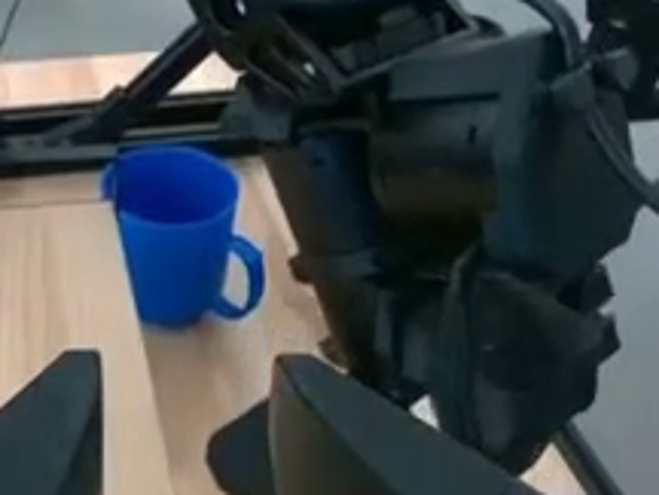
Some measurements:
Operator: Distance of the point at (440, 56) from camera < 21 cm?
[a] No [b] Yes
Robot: a
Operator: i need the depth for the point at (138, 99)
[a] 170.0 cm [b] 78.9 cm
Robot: b
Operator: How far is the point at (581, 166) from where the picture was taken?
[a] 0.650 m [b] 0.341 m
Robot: b
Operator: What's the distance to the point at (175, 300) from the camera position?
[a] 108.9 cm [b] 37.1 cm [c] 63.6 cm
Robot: c
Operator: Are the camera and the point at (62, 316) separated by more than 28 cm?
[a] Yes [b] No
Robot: a
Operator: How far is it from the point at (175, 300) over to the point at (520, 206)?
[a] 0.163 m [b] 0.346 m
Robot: b
